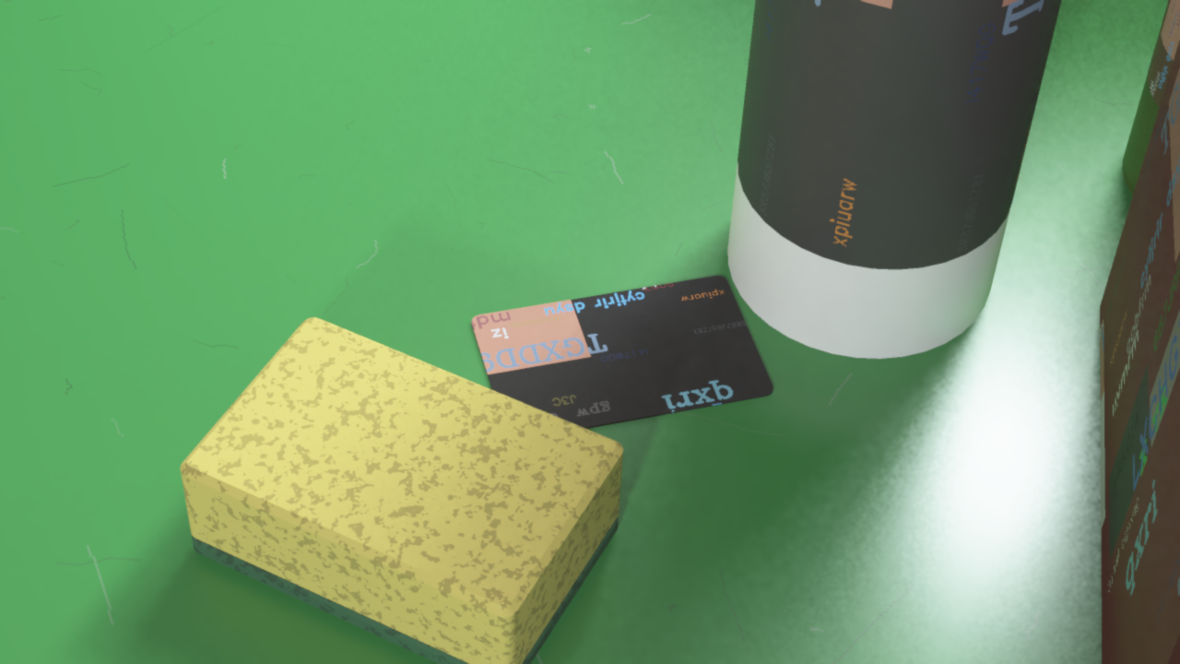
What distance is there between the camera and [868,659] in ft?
1.94

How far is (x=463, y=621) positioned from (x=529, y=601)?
0.061 feet

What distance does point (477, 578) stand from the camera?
559 millimetres

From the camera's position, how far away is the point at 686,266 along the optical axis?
2.287 ft

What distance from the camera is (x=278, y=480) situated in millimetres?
580

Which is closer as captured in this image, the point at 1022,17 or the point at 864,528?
the point at 1022,17

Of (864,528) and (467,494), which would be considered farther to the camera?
(864,528)

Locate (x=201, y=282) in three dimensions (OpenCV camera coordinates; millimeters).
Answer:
(-126, -16, 685)

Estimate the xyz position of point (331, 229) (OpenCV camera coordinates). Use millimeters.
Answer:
(-86, -34, 704)

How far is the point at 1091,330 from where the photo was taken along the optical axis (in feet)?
2.24

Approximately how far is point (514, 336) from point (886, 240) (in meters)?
0.12

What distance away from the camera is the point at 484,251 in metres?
0.70

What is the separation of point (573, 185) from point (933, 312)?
13.6 centimetres

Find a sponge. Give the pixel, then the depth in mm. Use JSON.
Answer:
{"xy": [404, 498], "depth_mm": 577}

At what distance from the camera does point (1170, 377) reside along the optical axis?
0.55 m

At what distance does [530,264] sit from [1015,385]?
6.37 inches

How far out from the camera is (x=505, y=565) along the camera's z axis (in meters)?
0.56

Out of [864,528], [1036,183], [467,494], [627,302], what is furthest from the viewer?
[1036,183]
